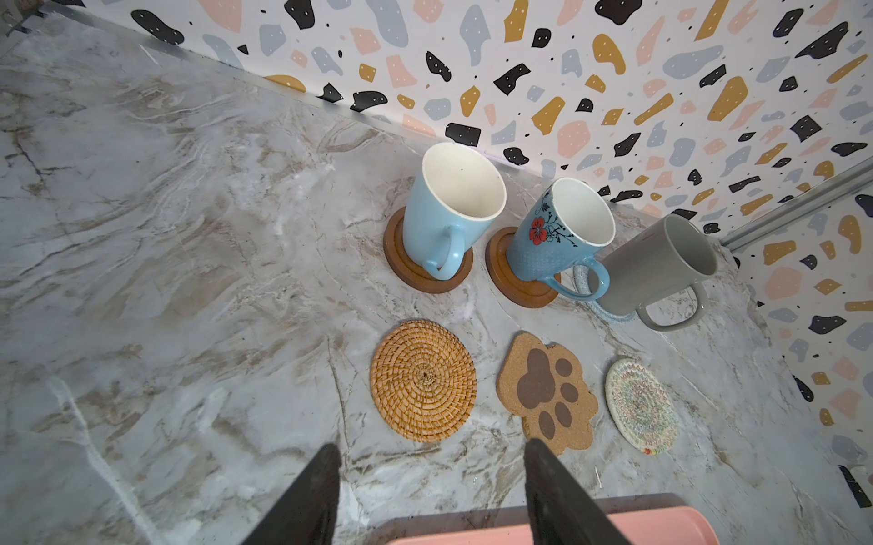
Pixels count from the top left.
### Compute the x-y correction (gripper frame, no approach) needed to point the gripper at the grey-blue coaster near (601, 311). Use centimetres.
23.4 centimetres to the right / 13.4 centimetres down

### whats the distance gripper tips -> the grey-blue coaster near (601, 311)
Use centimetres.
40.0 centimetres

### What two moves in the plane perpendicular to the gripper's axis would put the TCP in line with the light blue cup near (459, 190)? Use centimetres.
2.8 centimetres to the right / 2.7 centimetres up

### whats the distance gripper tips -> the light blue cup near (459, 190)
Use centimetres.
25.9 centimetres

